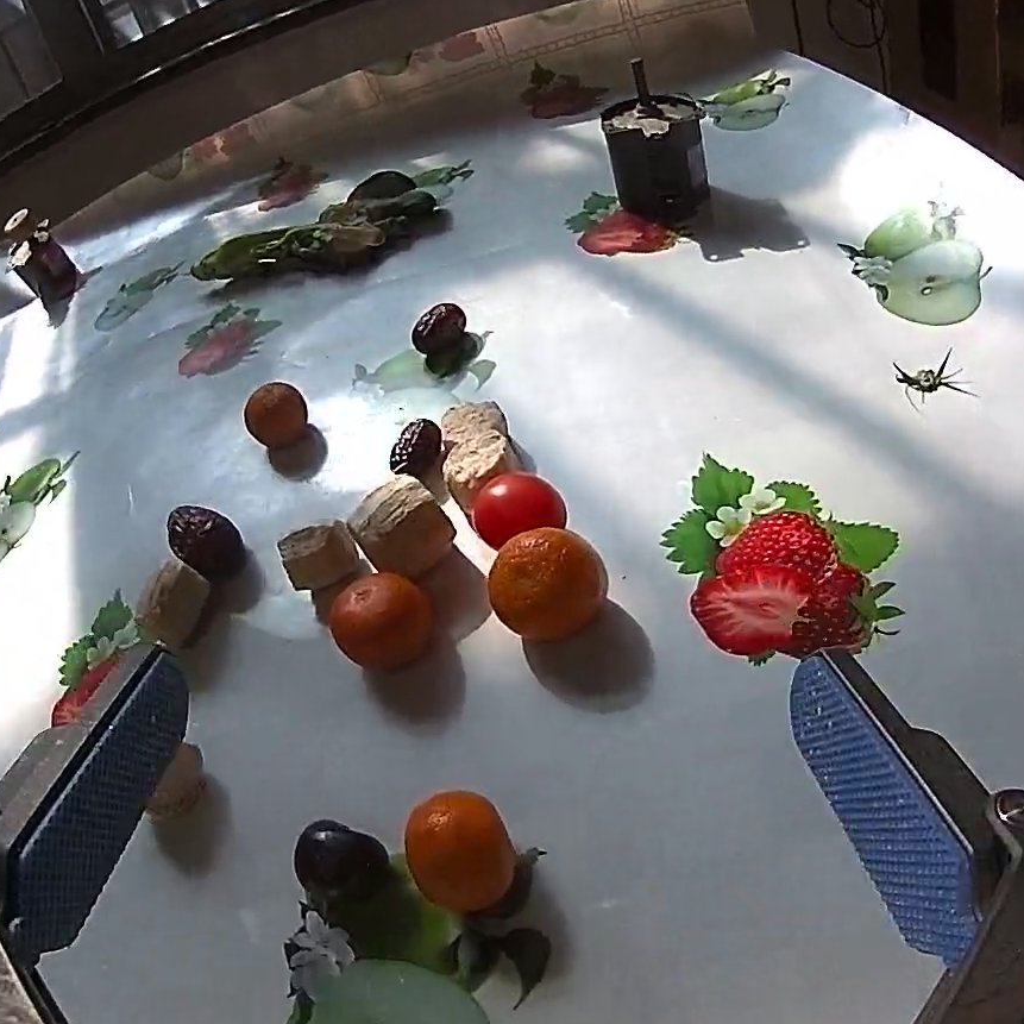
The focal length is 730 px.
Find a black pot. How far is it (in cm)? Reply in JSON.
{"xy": [657, 159], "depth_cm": 38.7}
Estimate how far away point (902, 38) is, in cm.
111.8
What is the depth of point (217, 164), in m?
0.677
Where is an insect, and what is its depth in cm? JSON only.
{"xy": [927, 378], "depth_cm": 25.8}
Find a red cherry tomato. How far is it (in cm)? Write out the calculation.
Location: (520, 510)
Edge pixels: (469, 521), (558, 491)
Span in the image = √((558 - 469)² + (521 - 491)²) = 94 px
Real span ≈ 3.2 cm
Distance from the camera = focal length × real span / span in the image = 730 × 3.2 / 94 = 24.9 cm
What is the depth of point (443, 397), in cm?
34.2
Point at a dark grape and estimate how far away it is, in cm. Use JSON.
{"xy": [338, 858], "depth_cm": 17.5}
